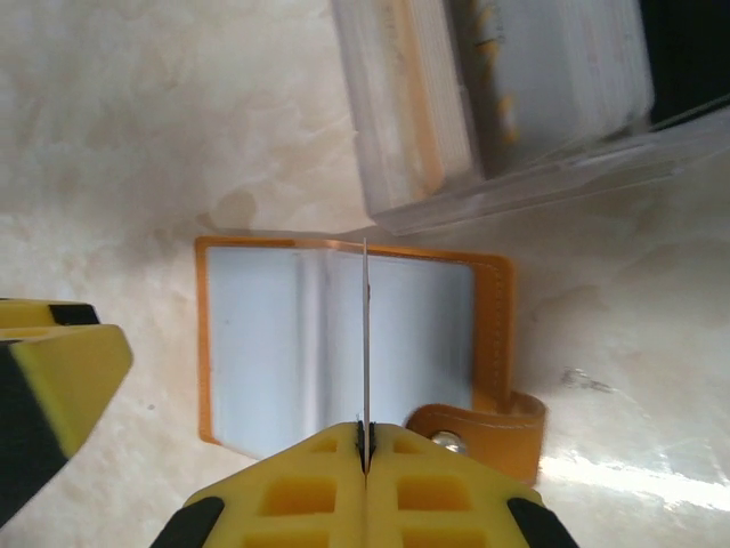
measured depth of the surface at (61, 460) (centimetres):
12
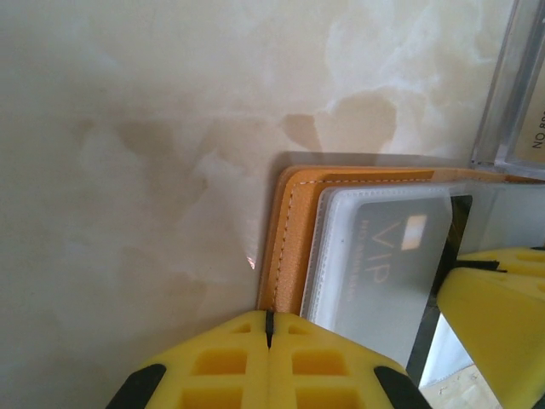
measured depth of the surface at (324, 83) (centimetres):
8
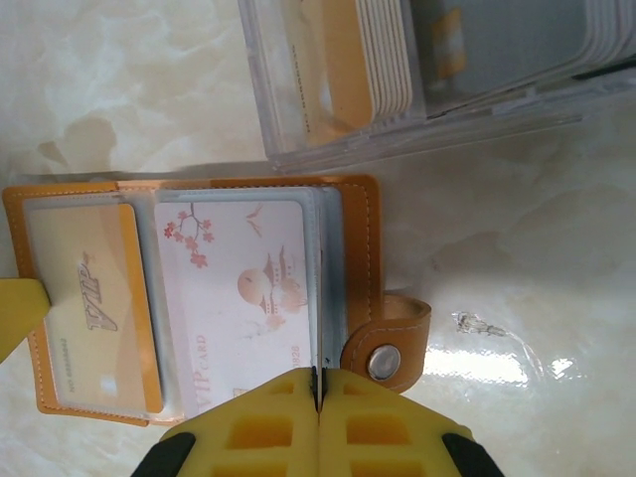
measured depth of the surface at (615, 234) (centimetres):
11
